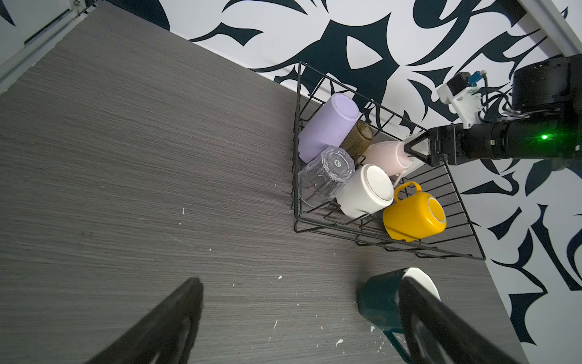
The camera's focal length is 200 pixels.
Prompt: what's the side-to-side gap from the fingers to the lilac tumbler
Reply in plain English.
Response: Approximately 6 centimetres to the right.

Prompt: what's the side-to-side gap from the fingers to the yellow mug
Reply in plain English.
Response: Approximately 23 centimetres to the right.

Prompt: Where along the depth axis is the lilac tumbler, counting from the camera? Reply in plain English.
Response: Roughly 37 centimetres.

